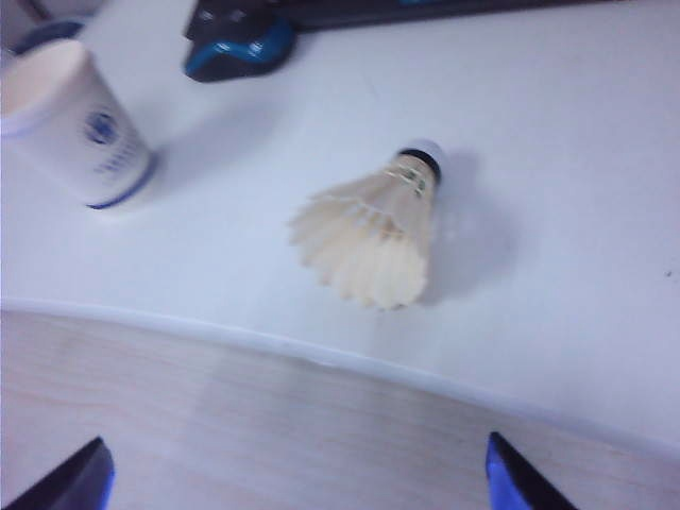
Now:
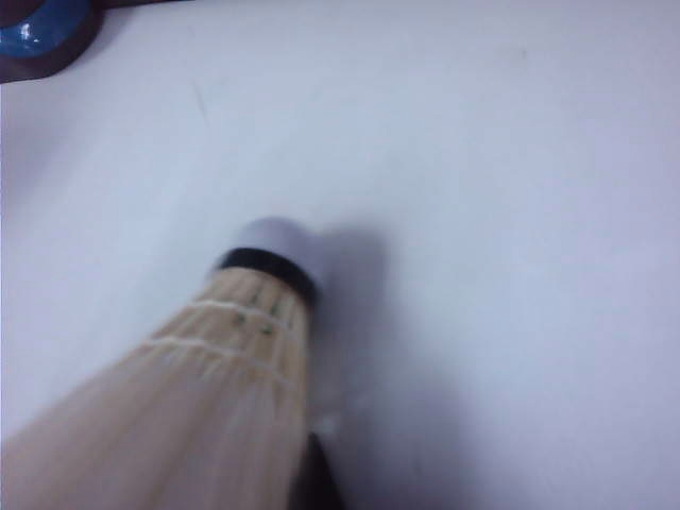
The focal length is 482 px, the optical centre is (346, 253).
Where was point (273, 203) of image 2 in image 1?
[420, 144]
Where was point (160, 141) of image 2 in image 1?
[344, 114]
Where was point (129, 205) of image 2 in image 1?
[329, 149]
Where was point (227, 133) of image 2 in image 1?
[387, 108]
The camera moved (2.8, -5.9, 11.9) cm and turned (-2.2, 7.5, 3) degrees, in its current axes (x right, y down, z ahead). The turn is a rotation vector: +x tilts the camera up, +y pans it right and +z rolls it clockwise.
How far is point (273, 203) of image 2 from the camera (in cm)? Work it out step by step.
In image 1: (420, 144)
Lens distortion: small
Without the rotation = (420, 144) rotated by (2.2, -7.5, -3) degrees = (350, 124)
Disparity in y = 124 - 203 = -79 px
Pixels from centre = 124 - 253 = -129 px
Depth = (focal length * move down - pixels from centre * move ahead) / disparity = (482 * (-5.9) - (-129) * 11.9) / (-79) = (-2843.8 - (-1535.1)) / (-79) = -1308.7 / (-79) = 16.6 cm
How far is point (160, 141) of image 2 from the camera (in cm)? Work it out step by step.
In image 1: (344, 114)
Lens distortion: small
Without the rotation = (344, 114) rotated by (2.2, -7.5, -3) degrees = (272, 94)
Disparity in x = 272 - 160 = 112 px
Pixels from centre = 272 - 346 = -74 px
Depth = (focal length * move right - pixels from centre * move ahead) / disparity = (482 * 2.8 - (-74) * 11.9) / 112 = (1349.6 - (-880.6)) / 112 = 2230.2 / 112 = 19.9 cm
